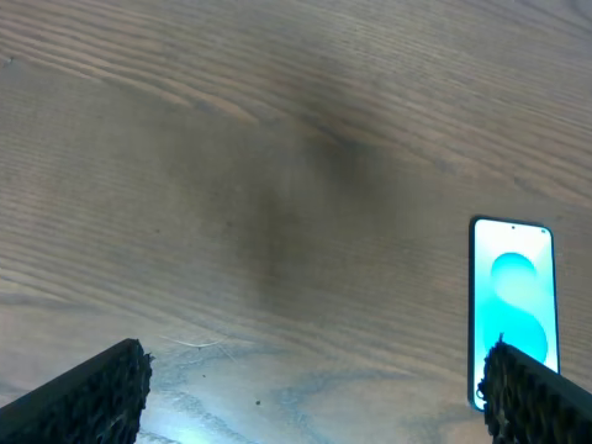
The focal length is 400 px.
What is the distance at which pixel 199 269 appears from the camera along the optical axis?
32.2cm

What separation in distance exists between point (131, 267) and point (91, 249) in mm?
34

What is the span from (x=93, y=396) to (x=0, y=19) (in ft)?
1.40

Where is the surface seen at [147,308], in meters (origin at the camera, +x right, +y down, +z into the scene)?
(-0.112, 0.066, 0.311)

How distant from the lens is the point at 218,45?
37.8 cm

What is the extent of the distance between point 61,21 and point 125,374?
398 mm

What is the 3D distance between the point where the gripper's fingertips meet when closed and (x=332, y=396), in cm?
23.2

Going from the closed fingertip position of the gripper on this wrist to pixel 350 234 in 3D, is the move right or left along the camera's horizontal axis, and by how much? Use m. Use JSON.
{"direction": "right", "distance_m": 0.042}

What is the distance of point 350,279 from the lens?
1.076 ft

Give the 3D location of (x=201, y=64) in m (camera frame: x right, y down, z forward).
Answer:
(-0.085, -0.144, 0.371)

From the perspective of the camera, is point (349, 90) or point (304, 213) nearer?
point (304, 213)

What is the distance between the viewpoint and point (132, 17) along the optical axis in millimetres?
379

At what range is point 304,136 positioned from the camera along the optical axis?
35.9cm

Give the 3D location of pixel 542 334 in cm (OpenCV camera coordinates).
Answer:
(20.7, 9.5, 32.3)

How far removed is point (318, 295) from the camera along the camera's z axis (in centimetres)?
32.3

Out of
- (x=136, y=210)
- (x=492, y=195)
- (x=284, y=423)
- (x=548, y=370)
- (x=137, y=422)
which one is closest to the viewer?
(x=548, y=370)

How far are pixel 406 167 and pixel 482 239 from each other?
9.3cm

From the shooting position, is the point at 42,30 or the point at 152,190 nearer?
the point at 152,190

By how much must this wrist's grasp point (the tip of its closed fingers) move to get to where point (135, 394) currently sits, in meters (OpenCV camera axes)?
(-0.041, 0.005, -0.004)

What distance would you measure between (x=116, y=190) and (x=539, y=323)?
0.37 metres

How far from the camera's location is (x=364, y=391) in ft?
1.00

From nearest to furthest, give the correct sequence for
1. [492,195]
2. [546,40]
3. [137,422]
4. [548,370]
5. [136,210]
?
[548,370] < [137,422] < [136,210] < [492,195] < [546,40]

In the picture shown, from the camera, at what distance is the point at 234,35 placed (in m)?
0.38

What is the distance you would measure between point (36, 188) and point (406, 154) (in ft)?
1.02

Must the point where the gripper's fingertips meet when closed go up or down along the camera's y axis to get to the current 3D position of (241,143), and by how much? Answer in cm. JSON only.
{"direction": "up", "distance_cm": 10.2}

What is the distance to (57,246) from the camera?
318 millimetres

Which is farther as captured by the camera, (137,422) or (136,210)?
(136,210)
